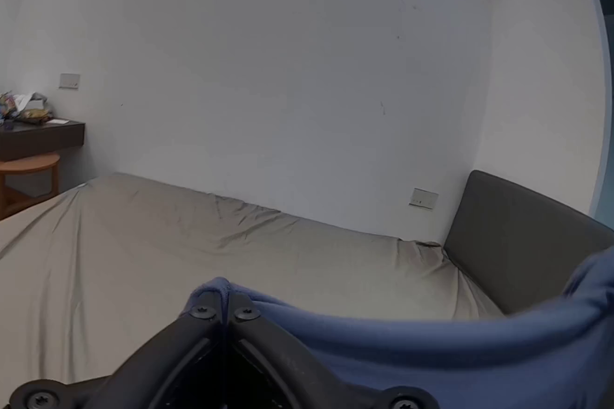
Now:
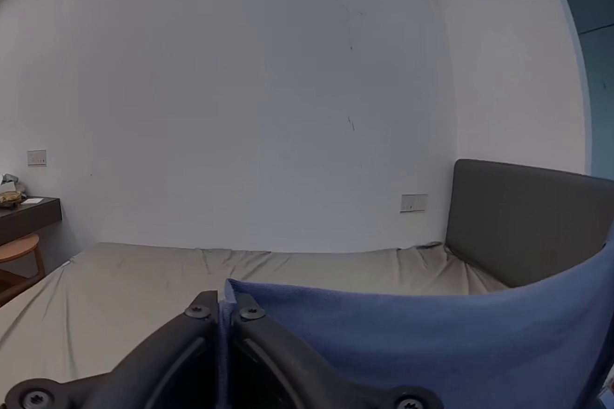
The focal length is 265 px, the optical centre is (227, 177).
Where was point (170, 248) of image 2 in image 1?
[185, 188]
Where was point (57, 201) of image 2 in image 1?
[82, 126]
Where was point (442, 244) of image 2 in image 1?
[441, 247]
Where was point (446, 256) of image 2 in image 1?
[442, 258]
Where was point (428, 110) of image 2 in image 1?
[457, 115]
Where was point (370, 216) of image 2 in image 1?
[380, 200]
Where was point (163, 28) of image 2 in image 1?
out of view
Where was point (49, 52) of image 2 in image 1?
out of view
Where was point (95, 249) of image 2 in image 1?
[112, 177]
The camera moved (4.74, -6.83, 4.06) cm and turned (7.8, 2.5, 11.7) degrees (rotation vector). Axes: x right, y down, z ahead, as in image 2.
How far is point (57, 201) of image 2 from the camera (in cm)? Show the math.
Match in image 1: (82, 126)
Lens distortion: too large to triangulate
Depth by eye ~ 137.3 cm
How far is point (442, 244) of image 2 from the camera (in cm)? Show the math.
Match in image 1: (441, 247)
Lens distortion: too large to triangulate
Depth by eye ~ 115.2 cm
